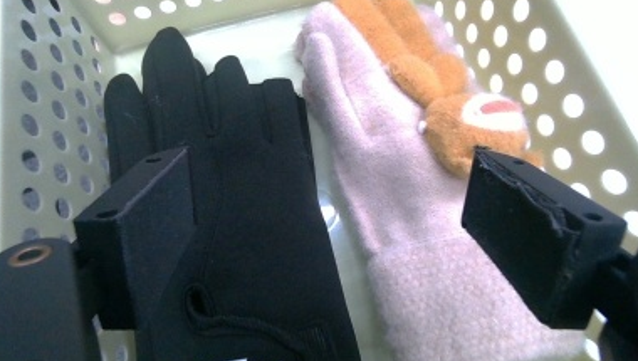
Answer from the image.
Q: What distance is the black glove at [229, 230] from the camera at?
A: I'd estimate 0.153 metres.
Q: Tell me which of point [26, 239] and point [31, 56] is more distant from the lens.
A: My answer is point [31, 56].
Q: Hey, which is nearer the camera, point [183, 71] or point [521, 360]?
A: Closer: point [521, 360]
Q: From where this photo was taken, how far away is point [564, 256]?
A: 0.071 metres from the camera.
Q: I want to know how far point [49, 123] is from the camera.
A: The camera is 0.145 metres from point [49, 123].
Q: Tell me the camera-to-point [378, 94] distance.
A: The camera is 0.167 metres from point [378, 94].
